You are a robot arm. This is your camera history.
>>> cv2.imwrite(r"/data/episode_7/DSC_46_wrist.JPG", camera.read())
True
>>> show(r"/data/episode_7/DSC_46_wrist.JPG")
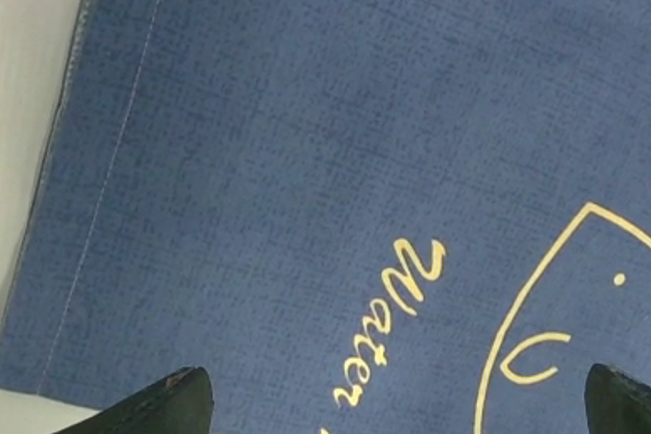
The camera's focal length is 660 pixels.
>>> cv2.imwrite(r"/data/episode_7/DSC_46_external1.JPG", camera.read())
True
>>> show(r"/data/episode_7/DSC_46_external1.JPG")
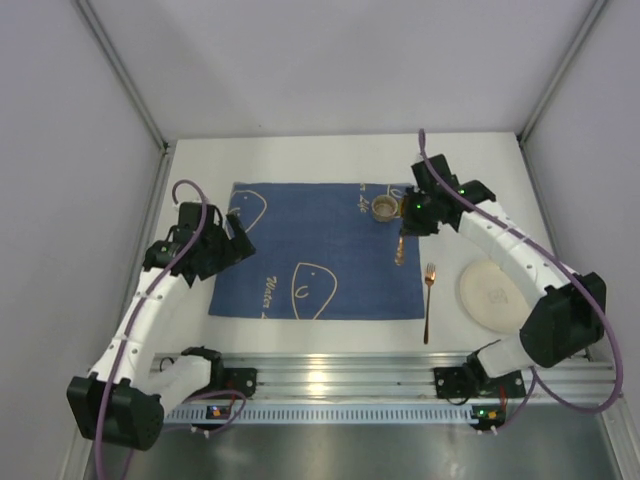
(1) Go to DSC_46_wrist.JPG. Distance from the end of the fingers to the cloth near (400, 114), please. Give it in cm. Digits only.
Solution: 15.1
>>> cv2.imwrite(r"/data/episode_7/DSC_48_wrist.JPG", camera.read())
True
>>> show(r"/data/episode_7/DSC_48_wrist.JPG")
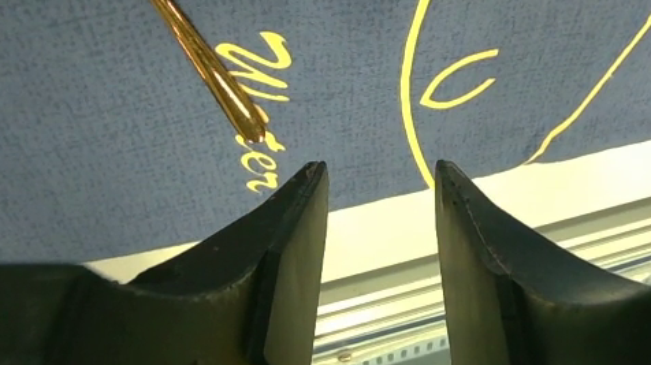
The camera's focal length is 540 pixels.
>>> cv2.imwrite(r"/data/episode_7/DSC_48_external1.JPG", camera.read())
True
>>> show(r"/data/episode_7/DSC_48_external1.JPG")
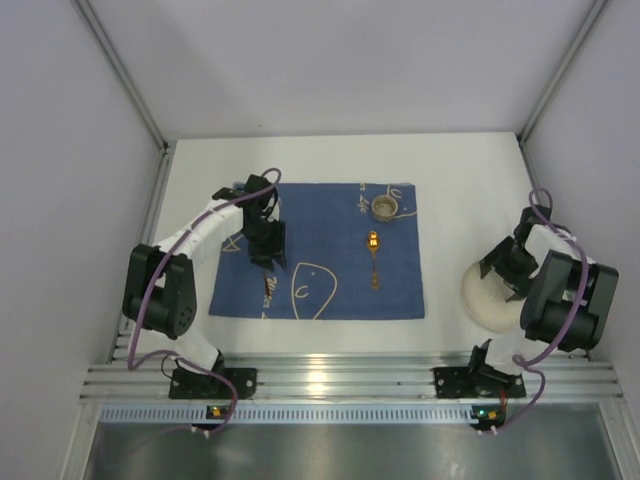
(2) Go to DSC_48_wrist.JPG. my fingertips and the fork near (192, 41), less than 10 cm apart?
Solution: yes
